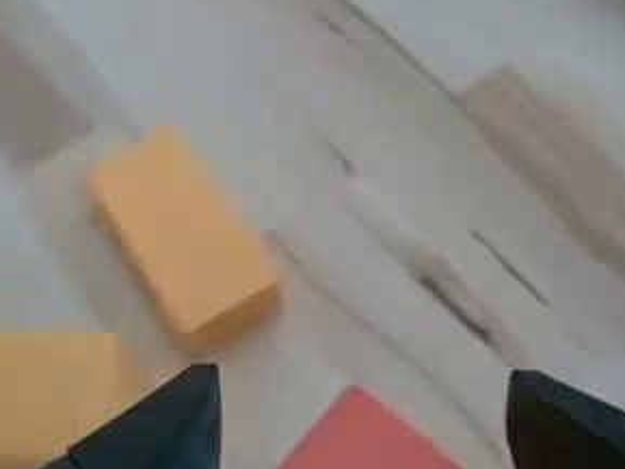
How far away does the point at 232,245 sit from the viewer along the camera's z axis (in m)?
0.18

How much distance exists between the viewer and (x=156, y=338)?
7.35 inches

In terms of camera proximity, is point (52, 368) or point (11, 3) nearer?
point (52, 368)

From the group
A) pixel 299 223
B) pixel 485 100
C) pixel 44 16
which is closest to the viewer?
pixel 299 223

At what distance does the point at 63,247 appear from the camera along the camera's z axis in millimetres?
201

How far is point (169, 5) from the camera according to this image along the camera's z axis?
0.25 m

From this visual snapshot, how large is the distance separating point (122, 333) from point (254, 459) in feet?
0.16

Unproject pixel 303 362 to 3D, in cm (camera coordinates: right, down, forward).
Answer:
(-0.2, 3.4, 18.4)

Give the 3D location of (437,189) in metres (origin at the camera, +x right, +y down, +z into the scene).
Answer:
(0.038, -0.013, 0.212)

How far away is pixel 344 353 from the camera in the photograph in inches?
7.28

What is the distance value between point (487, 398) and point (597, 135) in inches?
3.81

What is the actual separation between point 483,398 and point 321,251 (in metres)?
0.06

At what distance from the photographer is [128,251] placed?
0.19 m

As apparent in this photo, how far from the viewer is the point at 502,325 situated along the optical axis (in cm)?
18.9

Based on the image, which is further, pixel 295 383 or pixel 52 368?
pixel 295 383

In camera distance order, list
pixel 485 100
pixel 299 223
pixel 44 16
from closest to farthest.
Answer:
pixel 299 223, pixel 485 100, pixel 44 16

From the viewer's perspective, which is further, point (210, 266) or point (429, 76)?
point (429, 76)

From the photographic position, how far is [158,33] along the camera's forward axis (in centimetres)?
24.5

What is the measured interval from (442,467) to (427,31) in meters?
0.15

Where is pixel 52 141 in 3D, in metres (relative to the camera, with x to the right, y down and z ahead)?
(-0.081, -0.029, 0.221)

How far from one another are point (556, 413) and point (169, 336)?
4.76 inches

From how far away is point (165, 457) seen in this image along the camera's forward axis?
0.07m

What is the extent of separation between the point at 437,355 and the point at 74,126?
133 millimetres
